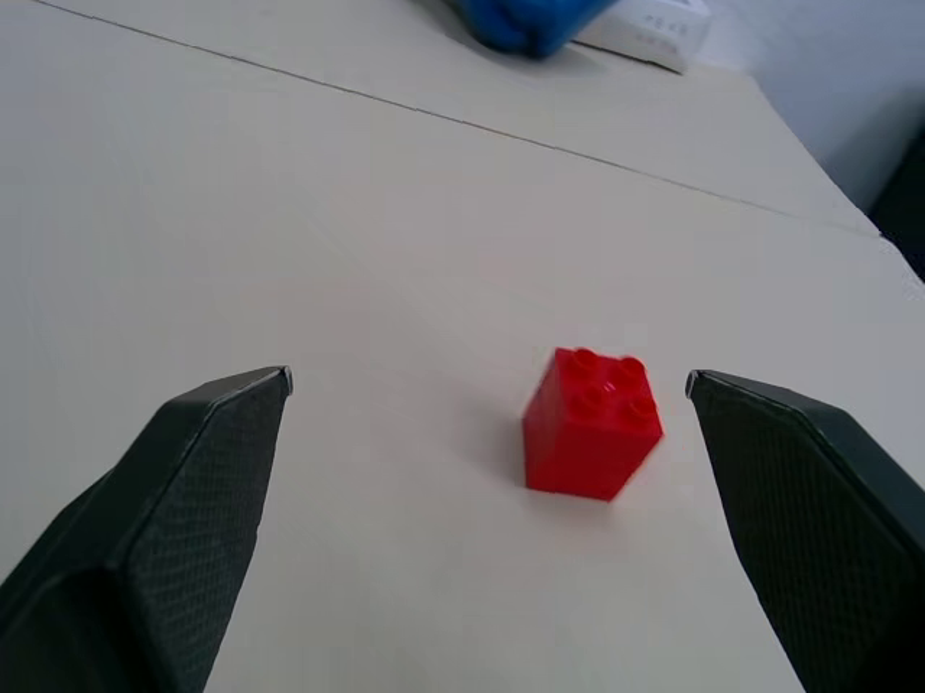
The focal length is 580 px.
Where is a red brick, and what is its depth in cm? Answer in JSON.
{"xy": [591, 423], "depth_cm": 16.7}
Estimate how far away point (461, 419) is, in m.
0.201
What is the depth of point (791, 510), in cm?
7.1
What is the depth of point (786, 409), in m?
0.073
